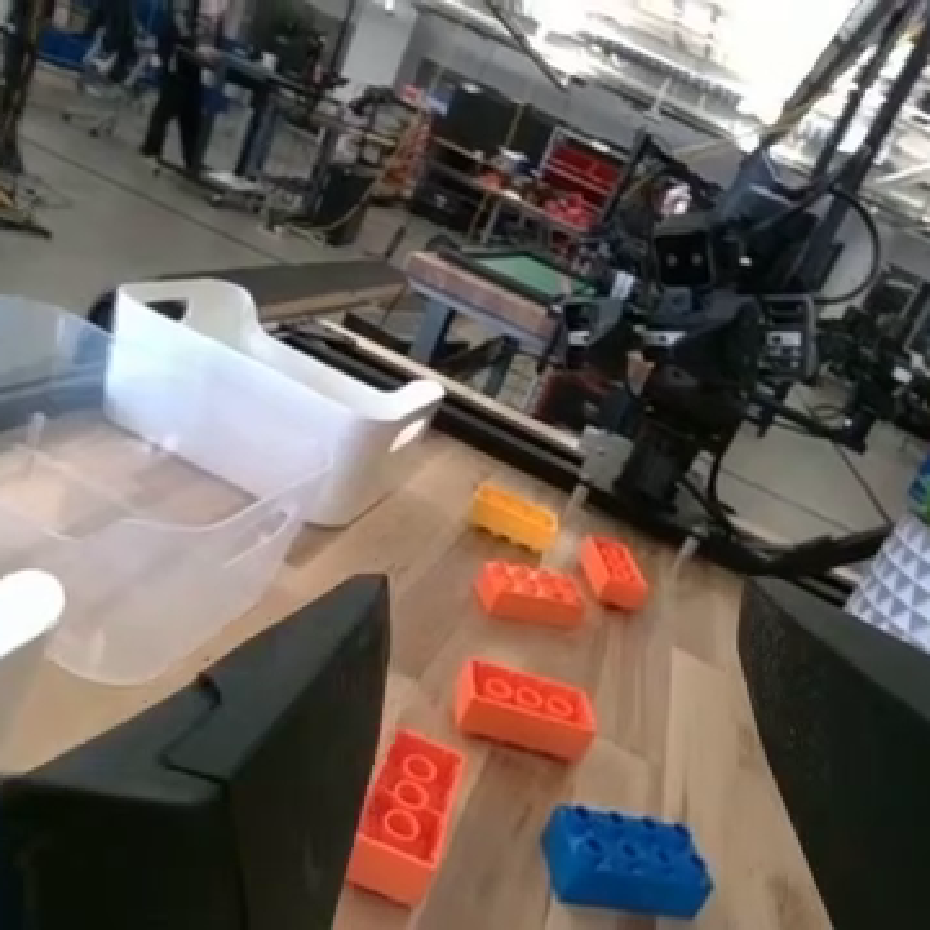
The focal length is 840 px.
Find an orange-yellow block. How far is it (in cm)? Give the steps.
Location: (530, 595)
Endpoints: (476, 585), (583, 603)
Size in the image = sqrt((583 - 476)^2 + (603 - 585)^2) = 109 px
Physical size ≈ 6.7 cm
Distance from the camera = focal length * physical size / size in the image = 840 * 6.7 / 109 = 51.6 cm
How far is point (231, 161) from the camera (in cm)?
460.0
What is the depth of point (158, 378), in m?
0.504
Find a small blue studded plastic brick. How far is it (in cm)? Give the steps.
Location: (629, 866)
Endpoints: (544, 851), (708, 873)
Size in the image = sqrt((708 - 544)^2 + (873 - 851)^2) = 165 px
Physical size ≈ 6.7 cm
Distance from the camera = focal length * physical size / size in the image = 840 * 6.7 / 165 = 34.1 cm
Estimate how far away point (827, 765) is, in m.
0.084
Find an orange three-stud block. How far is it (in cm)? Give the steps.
Location: (517, 709)
Endpoints: (458, 692), (595, 729)
Size in the image = sqrt((595 - 458)^2 + (729 - 692)^2) = 142 px
Physical size ≈ 6.7 cm
Distance from the camera = focal length * physical size / size in the image = 840 * 6.7 / 142 = 39.6 cm
